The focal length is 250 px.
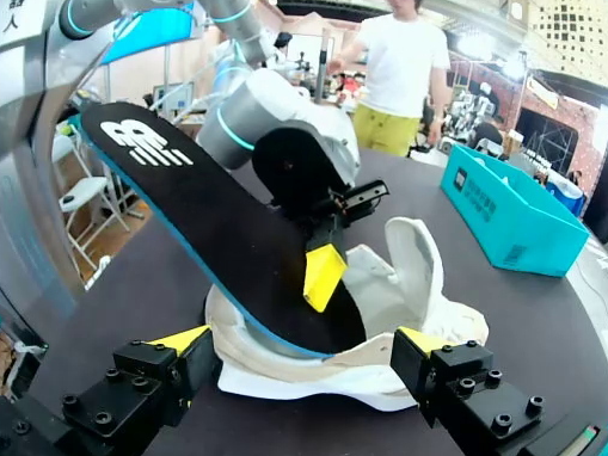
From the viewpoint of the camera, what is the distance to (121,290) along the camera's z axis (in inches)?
10.18

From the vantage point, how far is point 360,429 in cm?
16.8

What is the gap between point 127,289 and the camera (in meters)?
0.262

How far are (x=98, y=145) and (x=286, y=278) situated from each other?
4.87 inches

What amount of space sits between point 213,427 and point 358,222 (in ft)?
1.273

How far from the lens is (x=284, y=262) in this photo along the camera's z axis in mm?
152

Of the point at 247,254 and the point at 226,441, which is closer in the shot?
the point at 247,254

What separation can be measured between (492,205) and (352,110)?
2.212m

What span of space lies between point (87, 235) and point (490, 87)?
18.886 feet

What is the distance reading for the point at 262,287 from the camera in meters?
0.124

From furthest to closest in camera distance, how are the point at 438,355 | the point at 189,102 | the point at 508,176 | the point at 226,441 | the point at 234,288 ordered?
the point at 189,102 → the point at 508,176 → the point at 226,441 → the point at 234,288 → the point at 438,355

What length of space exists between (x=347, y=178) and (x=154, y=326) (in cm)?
26.4

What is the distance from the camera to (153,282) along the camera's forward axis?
28.1 centimetres

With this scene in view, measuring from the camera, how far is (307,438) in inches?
6.28

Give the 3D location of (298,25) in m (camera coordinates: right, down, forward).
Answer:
(-0.151, -5.088, 4.809)

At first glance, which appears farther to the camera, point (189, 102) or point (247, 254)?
point (189, 102)

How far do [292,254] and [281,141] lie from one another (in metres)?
0.104

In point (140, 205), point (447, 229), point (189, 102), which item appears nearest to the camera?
point (447, 229)

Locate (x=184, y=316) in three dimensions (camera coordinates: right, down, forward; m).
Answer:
(-0.135, 0.099, 0.249)

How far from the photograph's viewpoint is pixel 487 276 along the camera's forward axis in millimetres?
357

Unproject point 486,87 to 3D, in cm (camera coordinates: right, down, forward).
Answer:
(318.9, -252.2, 304.0)

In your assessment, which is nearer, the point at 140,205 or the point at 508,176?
the point at 508,176

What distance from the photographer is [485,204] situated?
16.99 inches
